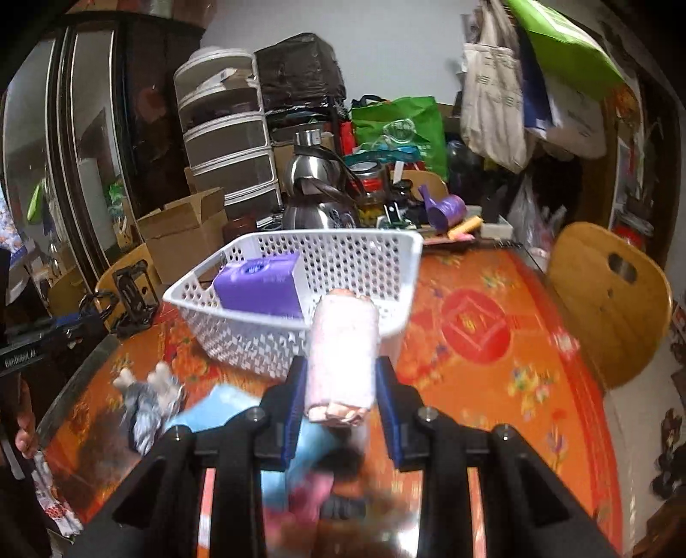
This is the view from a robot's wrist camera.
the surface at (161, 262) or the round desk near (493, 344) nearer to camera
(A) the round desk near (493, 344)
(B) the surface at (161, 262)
A
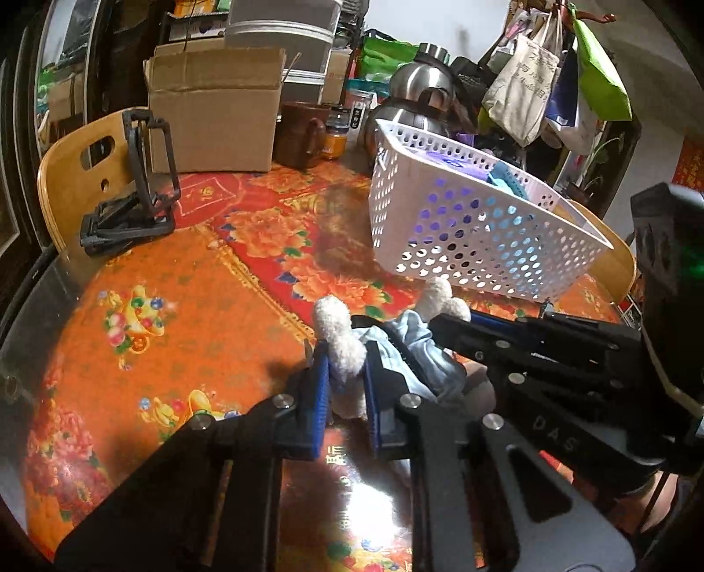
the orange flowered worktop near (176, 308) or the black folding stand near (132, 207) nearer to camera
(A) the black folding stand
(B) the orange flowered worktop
B
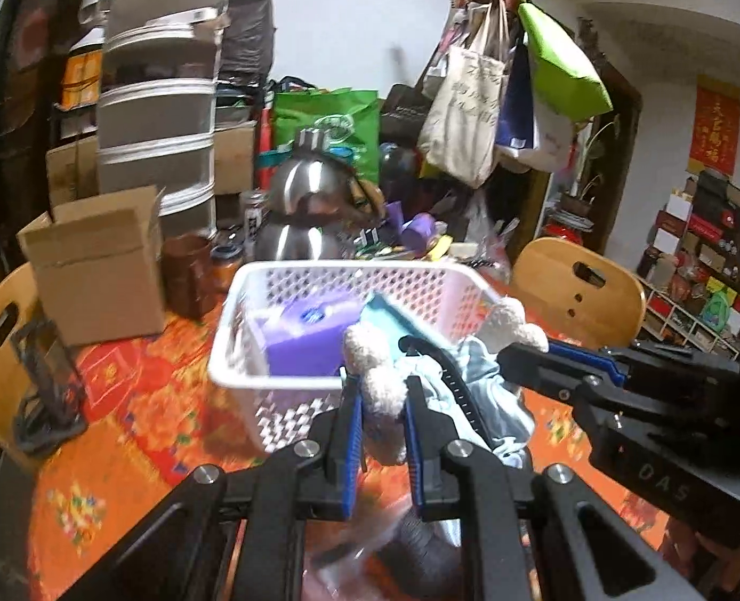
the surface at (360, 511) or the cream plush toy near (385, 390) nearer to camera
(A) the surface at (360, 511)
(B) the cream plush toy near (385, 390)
B
